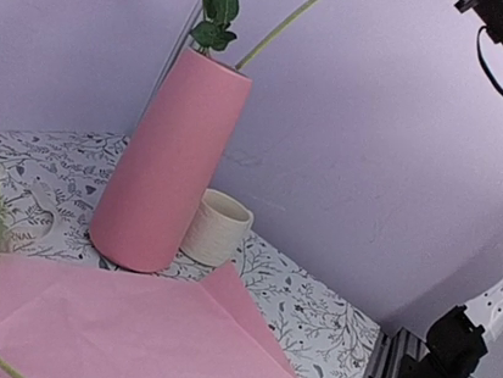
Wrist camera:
Q1. Compared with the spot now at the image centre, does the vase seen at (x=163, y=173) slip out of the picture earlier or later when the camera turns left?
A1. later

Q2. If I pad the canvas so the vase ends up centred, which side needs the extra padding, right or left?
A2. left

Q3. Does a leftward nudge carry the paper seen at (x=144, y=355) away from the centre or toward the centre of the image?
A3. away from the centre

